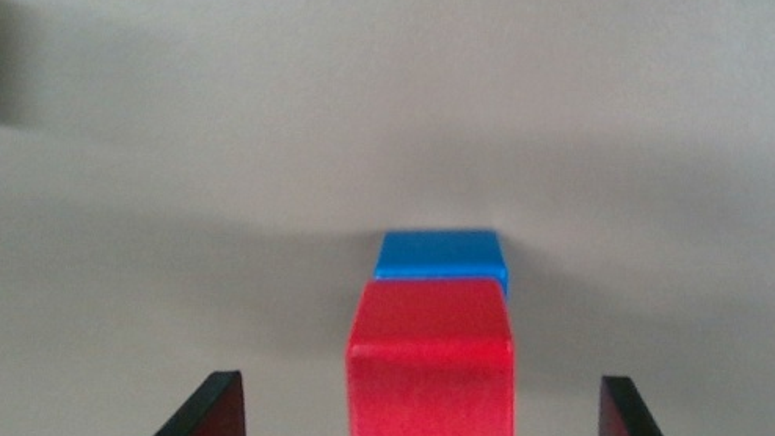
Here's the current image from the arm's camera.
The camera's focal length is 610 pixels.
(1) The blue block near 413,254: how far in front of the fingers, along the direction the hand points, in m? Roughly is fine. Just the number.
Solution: 0.08
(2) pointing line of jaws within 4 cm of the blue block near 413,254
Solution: yep
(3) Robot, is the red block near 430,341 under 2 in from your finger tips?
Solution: yep
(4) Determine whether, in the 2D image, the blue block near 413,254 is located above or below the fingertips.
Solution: above
